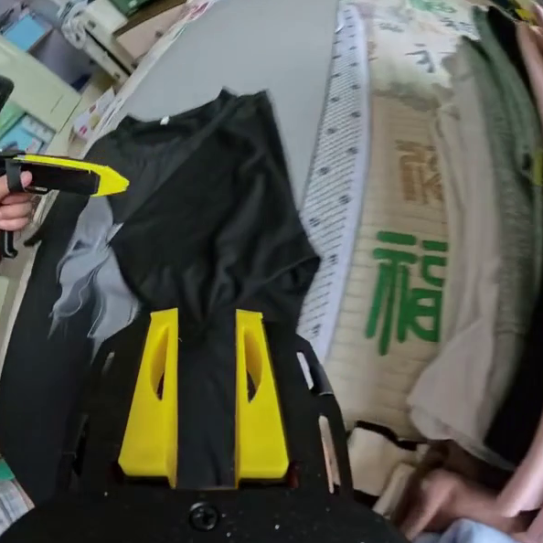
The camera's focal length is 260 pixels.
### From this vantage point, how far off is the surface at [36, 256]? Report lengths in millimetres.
383mm.

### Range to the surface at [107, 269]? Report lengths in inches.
11.4in.

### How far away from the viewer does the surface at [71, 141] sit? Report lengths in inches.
60.9in.

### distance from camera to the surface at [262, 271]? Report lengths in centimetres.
24.1cm.

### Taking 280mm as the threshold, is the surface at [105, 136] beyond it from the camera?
Yep.

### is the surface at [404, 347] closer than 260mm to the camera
Yep.

